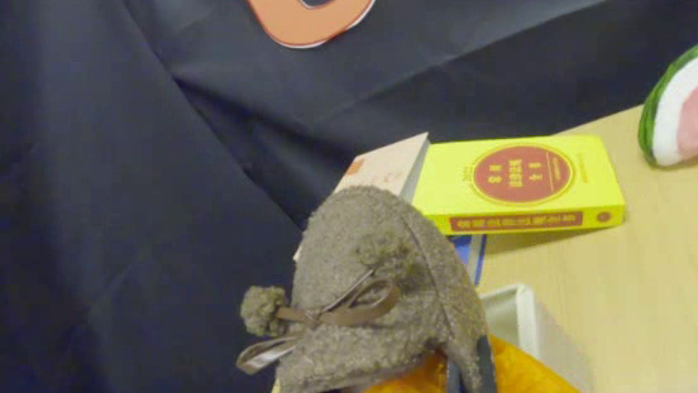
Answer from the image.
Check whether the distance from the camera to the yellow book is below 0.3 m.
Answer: No.
